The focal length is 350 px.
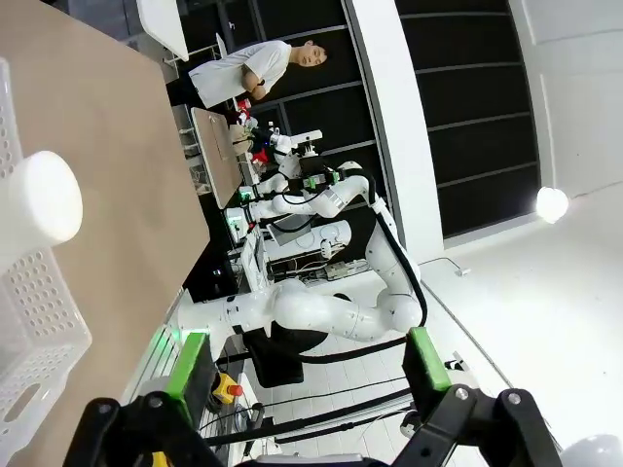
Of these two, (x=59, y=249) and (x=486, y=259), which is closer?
(x=59, y=249)

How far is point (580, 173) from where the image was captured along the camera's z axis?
3903mm

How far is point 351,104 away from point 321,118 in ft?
1.54

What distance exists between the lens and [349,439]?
2336 mm

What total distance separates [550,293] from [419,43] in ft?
11.80

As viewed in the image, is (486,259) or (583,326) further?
(486,259)

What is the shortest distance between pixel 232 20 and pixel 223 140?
9.565 feet

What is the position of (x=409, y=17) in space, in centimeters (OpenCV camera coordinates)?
(135.4, -304.4, 403.6)

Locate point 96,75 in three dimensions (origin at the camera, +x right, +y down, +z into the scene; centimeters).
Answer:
(-40.1, -30.9, 52.6)

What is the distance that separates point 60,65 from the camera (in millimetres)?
402

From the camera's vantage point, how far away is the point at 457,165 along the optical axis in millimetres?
4704

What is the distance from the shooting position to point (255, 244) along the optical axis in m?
2.47

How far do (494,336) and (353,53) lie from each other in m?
4.01

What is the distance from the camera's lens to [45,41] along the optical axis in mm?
355

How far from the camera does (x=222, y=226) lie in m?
2.02

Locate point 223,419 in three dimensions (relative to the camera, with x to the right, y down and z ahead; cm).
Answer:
(-28.7, 59.2, 103.5)

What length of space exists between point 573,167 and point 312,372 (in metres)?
4.49

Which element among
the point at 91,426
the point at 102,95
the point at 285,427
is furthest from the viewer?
the point at 285,427

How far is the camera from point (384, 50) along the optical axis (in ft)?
13.71

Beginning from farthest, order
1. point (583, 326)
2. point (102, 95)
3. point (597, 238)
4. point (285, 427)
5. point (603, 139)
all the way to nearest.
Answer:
point (597, 238)
point (603, 139)
point (583, 326)
point (285, 427)
point (102, 95)

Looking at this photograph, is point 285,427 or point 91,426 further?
point 285,427

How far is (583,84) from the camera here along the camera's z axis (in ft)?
10.71

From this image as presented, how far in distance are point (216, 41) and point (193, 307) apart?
4380 mm
